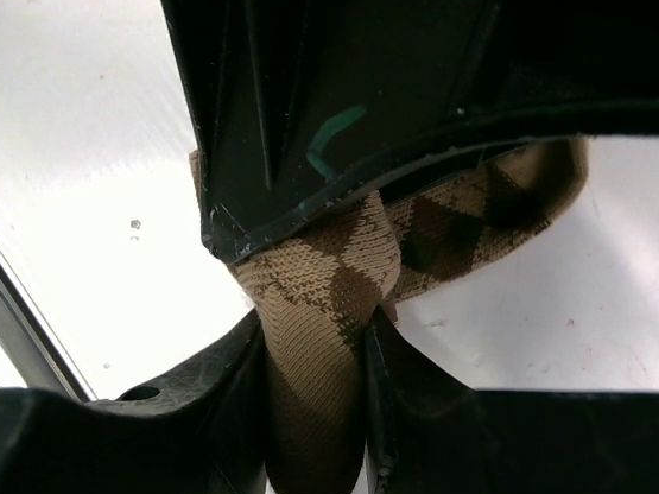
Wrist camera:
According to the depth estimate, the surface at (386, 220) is 118 millimeters from the camera.
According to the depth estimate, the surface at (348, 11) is 72 millimeters from the camera.
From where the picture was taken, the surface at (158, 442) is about 48 millimeters away.
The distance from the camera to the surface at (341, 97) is 78 millimeters.
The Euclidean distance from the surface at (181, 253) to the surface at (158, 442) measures 125 millimeters.
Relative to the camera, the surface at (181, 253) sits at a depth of 167 millimeters.
